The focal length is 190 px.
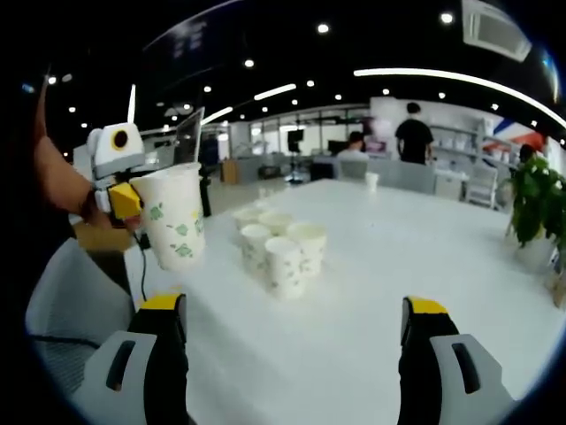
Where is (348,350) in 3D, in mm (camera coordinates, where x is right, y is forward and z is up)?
(69, 177, -165)

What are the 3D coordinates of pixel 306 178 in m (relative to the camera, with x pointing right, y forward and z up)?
(0.402, 4.861, 0.976)

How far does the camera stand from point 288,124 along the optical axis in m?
5.368

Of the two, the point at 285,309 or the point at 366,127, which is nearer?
the point at 285,309

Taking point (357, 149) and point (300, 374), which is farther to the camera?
point (357, 149)

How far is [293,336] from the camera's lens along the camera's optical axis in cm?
20.7

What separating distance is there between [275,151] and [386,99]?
3.549 metres

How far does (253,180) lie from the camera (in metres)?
5.293

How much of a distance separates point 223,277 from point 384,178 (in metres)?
1.029

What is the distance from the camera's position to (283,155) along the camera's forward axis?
5.416 m

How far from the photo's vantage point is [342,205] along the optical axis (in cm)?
70.1

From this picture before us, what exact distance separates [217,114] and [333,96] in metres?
3.578

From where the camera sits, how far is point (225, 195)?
3.989 meters

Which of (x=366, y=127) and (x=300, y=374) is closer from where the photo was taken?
(x=300, y=374)

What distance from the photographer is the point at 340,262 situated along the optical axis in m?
0.359

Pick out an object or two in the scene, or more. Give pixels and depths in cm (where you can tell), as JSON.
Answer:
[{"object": "potted plant", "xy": [536, 217]}, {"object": "grey chair", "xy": [71, 292]}, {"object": "white table", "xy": [398, 257], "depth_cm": 35.5}]

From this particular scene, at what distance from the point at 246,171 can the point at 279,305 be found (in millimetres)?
5164

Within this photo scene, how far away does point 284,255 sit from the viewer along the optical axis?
0.846 ft
